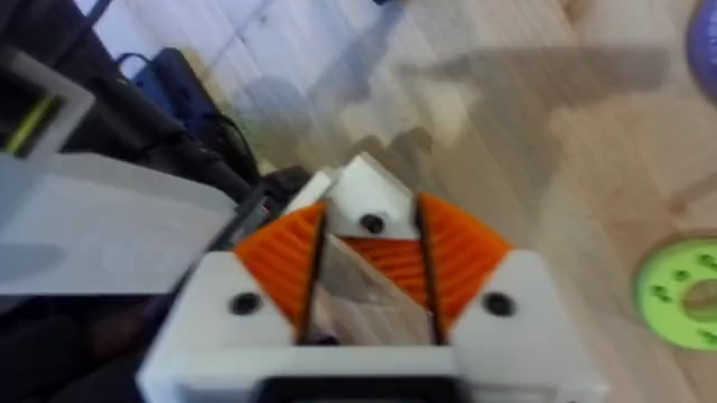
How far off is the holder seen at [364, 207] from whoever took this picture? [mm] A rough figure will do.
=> 197
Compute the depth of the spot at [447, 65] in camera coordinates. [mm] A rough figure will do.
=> 330
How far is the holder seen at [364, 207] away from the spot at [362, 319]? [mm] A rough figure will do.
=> 245
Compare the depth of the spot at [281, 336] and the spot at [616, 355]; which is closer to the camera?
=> spot at [281, 336]
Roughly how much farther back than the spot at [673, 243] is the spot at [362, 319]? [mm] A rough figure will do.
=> 96
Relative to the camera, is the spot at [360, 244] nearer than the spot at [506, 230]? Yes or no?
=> yes
